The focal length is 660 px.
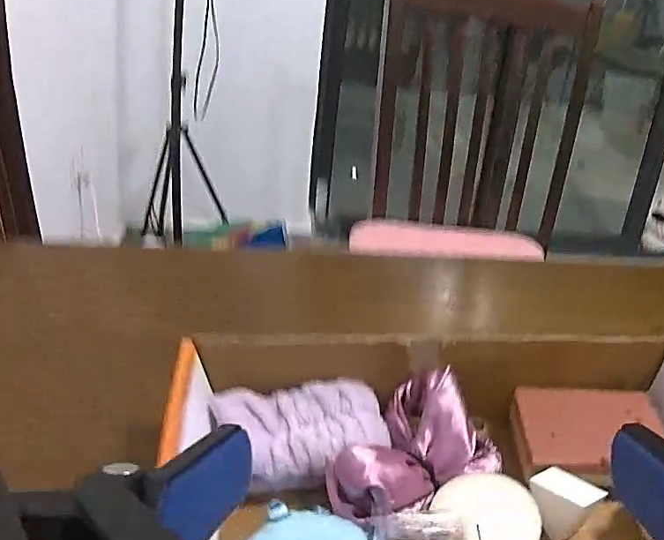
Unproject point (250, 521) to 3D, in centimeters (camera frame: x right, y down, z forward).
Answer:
(-4.9, 14.0, 35.2)

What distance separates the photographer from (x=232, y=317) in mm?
524

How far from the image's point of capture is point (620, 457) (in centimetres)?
13.0

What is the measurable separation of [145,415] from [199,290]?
6.06 inches

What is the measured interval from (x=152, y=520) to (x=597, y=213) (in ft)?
7.83

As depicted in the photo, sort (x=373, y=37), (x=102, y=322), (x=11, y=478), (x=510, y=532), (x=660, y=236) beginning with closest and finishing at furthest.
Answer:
(x=510, y=532) < (x=11, y=478) < (x=102, y=322) < (x=373, y=37) < (x=660, y=236)

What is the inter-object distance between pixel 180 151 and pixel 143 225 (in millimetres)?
337

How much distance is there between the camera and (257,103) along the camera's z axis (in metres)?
1.86

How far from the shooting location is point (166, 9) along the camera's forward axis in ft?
5.57

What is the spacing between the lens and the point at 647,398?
42.6cm

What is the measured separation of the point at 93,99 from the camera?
1.61m

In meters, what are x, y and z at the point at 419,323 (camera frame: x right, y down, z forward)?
(0.071, 0.044, 0.535)

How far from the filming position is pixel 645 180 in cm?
211.7

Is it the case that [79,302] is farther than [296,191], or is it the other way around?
[296,191]

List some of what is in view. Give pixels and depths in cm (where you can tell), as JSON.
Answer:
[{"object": "lilac fluffy band", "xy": [301, 416]}, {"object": "white block", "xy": [565, 500], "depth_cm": 32.9}, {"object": "pink satin bow", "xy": [428, 443], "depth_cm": 35.4}, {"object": "pink sponge", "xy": [583, 421], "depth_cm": 38.8}, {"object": "clear packet", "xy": [415, 527]}]

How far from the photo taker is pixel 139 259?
59.3cm

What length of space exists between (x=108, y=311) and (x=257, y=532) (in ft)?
0.89

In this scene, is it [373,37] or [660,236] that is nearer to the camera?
[373,37]
